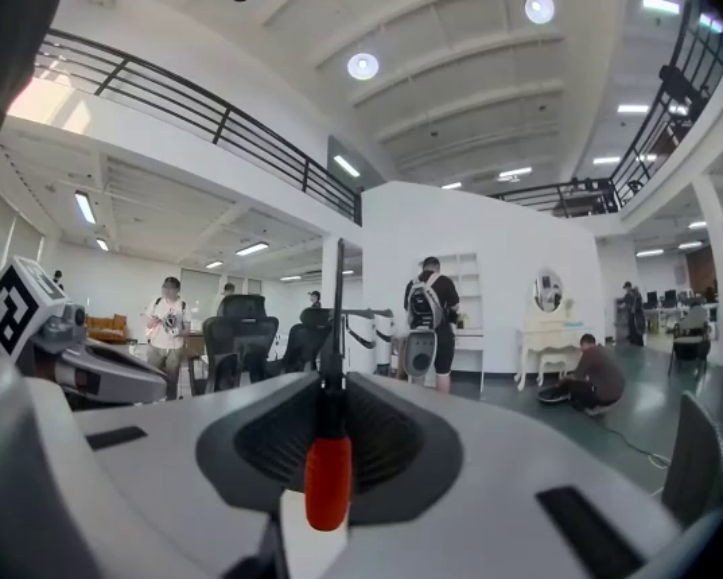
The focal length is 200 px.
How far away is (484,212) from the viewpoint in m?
2.852

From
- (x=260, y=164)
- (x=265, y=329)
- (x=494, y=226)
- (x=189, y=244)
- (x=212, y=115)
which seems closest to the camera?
(x=265, y=329)

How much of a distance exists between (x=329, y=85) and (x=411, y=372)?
5.316 meters

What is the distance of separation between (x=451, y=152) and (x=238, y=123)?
5336mm

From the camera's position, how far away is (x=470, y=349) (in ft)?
8.696

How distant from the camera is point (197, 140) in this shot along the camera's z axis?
131.2 centimetres

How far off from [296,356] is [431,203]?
3130 millimetres

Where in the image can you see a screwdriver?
(330, 477)

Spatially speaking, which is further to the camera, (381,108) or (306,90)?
(381,108)

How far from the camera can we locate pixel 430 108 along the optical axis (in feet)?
12.132

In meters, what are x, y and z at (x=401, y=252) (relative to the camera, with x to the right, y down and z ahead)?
(0.697, -0.624, 3.420)

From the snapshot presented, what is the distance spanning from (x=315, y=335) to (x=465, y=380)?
2.387m

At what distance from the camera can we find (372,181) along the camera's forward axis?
5166 mm

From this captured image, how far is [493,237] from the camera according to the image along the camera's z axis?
9.064 feet

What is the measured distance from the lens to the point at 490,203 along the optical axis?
2814 millimetres

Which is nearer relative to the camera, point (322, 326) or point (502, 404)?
point (322, 326)

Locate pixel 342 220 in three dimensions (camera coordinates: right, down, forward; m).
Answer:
(-0.311, -1.191, 3.337)

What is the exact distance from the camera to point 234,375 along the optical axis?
113.5 centimetres
